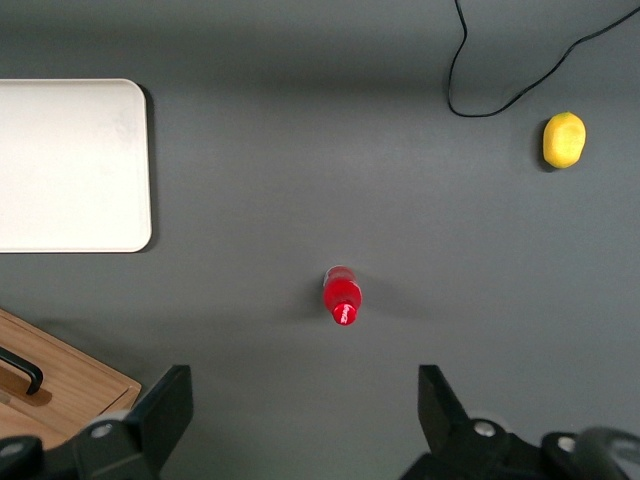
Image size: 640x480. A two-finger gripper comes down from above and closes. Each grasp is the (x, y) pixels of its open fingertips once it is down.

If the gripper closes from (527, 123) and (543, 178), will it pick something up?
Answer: No

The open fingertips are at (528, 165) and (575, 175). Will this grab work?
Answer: No

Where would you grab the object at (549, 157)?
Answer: [[552, 113], [570, 167]]

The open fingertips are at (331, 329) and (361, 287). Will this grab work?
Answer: Yes

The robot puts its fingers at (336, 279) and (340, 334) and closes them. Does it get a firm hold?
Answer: Yes

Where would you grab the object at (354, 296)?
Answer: [[329, 332], [362, 282]]

